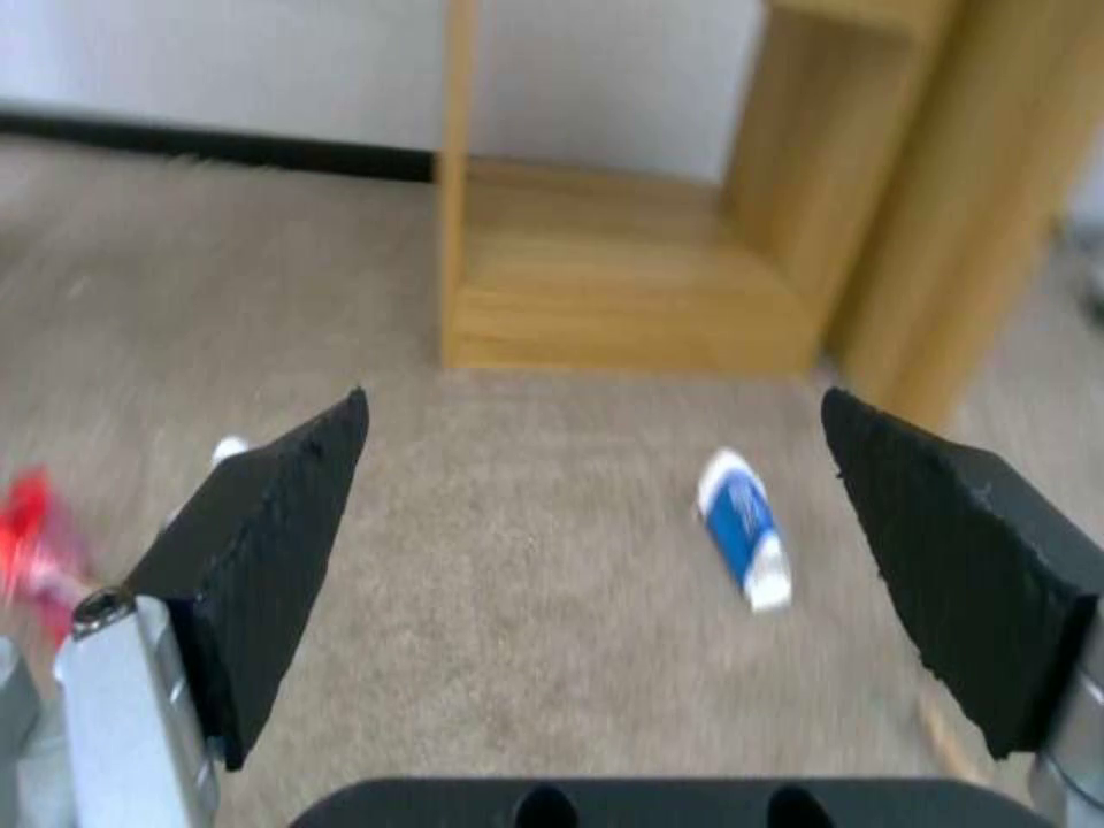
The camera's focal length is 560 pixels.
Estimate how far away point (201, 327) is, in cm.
73.5
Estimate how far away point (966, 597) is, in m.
0.084
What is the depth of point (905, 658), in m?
0.568
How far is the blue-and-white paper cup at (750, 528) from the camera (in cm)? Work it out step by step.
True size ≈ 6.9 cm
Edges: (713, 542), (774, 520)
Size in pixels = √((774 − 713)² + (542 − 520)²) = 65 px
Distance = focal length × true size ÷ size in pixels = 560 × 6.9 ÷ 65 = 59.4 cm
